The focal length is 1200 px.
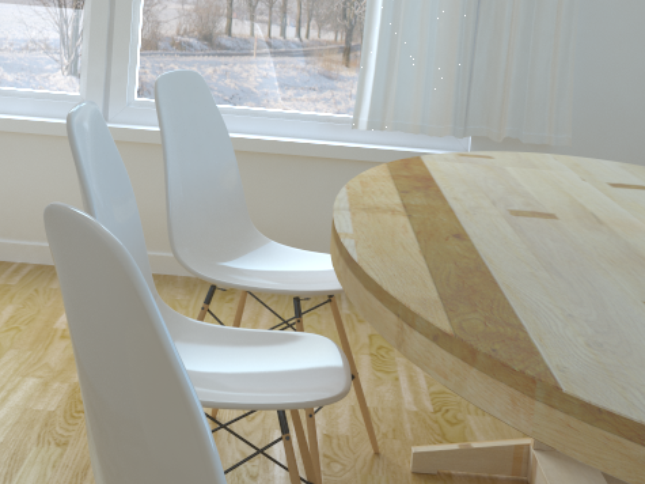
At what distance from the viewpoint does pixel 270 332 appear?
2.29 m

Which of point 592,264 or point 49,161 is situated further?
point 49,161

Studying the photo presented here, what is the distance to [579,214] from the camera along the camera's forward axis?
7.73 feet

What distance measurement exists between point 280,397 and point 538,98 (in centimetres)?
260

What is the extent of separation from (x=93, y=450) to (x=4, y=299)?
9.28 ft

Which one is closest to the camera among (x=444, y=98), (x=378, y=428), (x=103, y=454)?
(x=103, y=454)

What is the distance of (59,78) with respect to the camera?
4459 millimetres

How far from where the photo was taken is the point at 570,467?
2792mm

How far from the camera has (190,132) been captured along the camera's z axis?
2844mm

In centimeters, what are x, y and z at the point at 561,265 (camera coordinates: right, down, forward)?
(37, 4, 190)

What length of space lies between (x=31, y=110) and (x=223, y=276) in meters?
2.02

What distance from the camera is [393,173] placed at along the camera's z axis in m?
2.66

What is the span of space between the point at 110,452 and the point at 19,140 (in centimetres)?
339

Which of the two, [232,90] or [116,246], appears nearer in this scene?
[116,246]

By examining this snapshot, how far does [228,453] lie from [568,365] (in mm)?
1661

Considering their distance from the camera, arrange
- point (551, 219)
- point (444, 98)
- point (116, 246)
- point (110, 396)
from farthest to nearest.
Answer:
point (444, 98) > point (551, 219) > point (110, 396) > point (116, 246)

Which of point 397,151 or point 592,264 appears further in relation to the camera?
point 397,151

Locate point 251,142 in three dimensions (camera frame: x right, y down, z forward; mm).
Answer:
(-258, -365, 4375)

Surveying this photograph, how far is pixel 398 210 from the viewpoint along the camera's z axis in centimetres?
224

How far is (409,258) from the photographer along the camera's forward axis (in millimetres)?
1849

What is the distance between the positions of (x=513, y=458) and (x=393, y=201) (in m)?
0.90

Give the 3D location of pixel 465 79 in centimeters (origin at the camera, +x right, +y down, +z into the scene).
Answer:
(51, -58, 426)

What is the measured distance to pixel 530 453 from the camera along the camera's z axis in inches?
114
